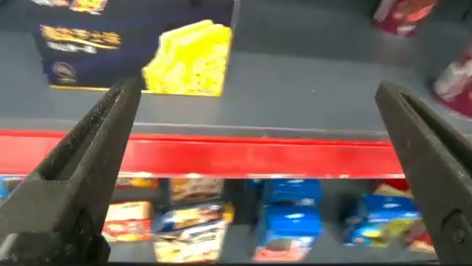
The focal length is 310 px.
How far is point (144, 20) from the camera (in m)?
0.245
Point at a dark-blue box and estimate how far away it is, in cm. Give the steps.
Position in the image: (137, 33)
Edge pixels: (27, 20), (229, 46)
Span in the image = √((229 - 27)² + (46 - 20)²) = 204 px
Actual span ≈ 16.0 cm
Distance = focal length · actual span / span in the image = 310 · 16.0 / 204 = 24.3 cm
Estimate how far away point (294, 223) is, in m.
0.532
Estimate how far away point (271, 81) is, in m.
0.339
